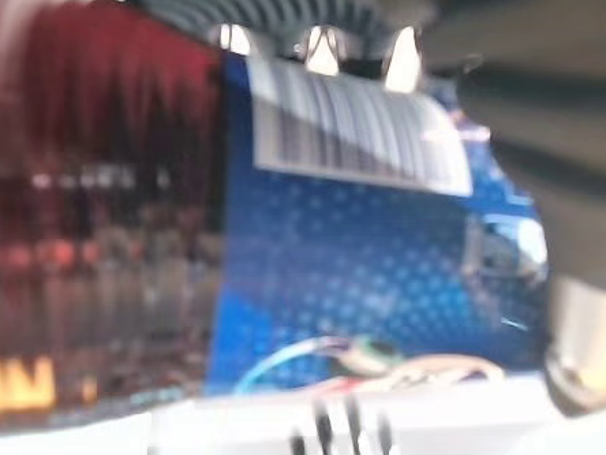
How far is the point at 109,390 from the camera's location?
6.3 cm

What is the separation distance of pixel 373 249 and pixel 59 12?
5.2 cm

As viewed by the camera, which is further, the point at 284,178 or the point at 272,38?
the point at 272,38

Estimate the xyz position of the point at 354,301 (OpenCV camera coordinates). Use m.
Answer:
(0.009, 0.012, 0.070)

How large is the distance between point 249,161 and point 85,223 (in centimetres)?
2.3

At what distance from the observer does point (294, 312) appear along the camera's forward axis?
0.07 m

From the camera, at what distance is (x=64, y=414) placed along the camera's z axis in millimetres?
62

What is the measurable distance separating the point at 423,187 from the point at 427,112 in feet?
0.05

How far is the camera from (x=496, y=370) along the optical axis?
0.08 m

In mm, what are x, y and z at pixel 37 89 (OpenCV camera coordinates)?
(-32, -16, 57)

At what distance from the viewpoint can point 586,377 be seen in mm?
78

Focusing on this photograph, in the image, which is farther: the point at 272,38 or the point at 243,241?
the point at 272,38

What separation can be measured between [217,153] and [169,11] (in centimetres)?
3.5

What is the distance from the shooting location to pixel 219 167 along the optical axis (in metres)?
0.06

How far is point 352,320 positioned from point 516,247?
0.108 feet

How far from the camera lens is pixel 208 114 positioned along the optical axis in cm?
6.4

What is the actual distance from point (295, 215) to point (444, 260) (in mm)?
28

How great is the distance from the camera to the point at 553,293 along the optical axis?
0.07m

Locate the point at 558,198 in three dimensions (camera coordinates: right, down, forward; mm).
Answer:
(36, -4, 59)

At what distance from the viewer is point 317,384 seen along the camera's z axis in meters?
0.07
